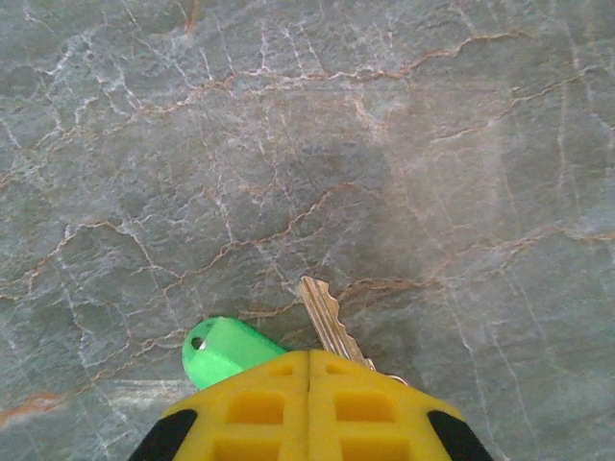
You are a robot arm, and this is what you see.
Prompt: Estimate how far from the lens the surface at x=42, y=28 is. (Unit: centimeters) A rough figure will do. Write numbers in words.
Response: nine centimetres

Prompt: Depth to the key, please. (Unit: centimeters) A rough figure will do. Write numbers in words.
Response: ten centimetres

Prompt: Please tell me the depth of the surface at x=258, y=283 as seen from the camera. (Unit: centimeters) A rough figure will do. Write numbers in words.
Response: ten centimetres

